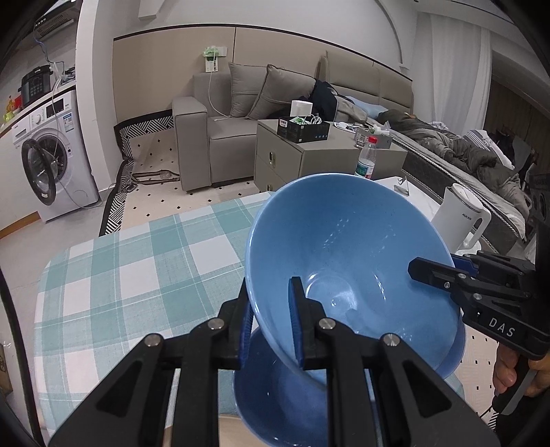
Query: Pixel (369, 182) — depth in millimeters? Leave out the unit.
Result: 171
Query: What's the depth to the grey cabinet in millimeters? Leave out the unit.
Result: 697
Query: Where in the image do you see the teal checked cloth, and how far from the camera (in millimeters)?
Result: (120, 275), 307 millimetres
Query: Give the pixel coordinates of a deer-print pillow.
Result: Deer-print pillow not visible.
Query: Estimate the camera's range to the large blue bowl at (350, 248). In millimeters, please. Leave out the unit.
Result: 190
